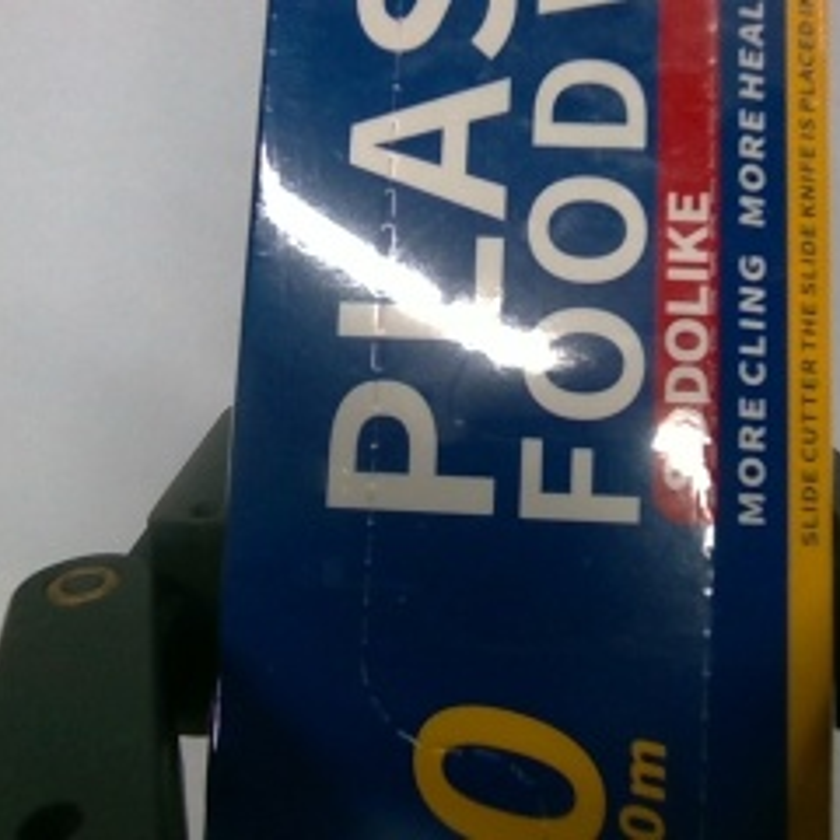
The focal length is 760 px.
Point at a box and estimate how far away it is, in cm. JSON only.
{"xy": [519, 435], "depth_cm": 5.9}
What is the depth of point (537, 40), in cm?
6.2
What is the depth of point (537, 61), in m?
0.062
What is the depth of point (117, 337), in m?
0.123
